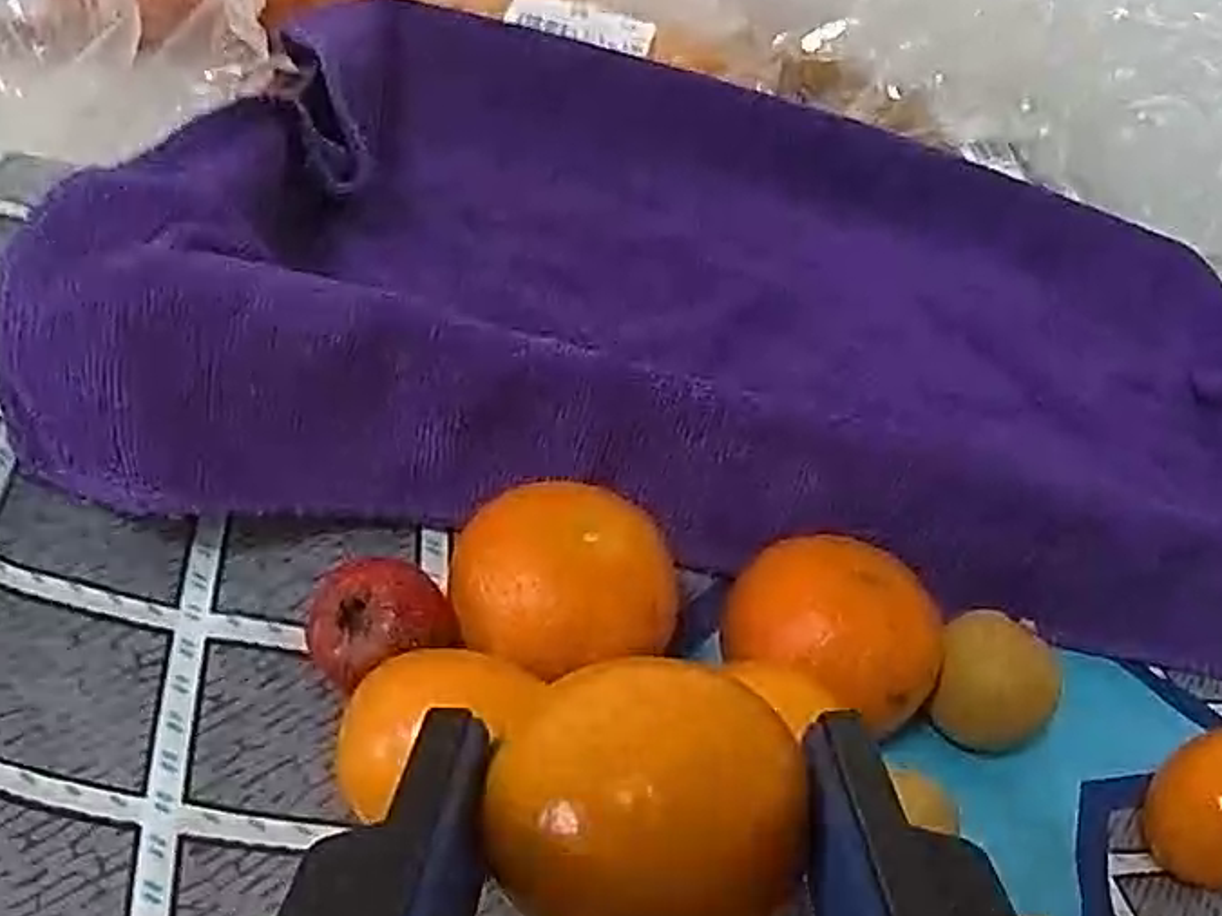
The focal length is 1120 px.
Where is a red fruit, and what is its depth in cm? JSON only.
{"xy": [373, 610], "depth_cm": 17.0}
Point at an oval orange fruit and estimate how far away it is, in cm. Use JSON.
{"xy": [837, 610], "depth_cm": 18.7}
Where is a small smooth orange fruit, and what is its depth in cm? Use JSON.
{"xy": [1219, 806], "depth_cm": 18.3}
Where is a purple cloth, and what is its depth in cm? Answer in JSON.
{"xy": [484, 259], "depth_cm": 28.8}
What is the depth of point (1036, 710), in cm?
20.0
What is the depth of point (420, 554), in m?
0.204
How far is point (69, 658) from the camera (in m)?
0.160
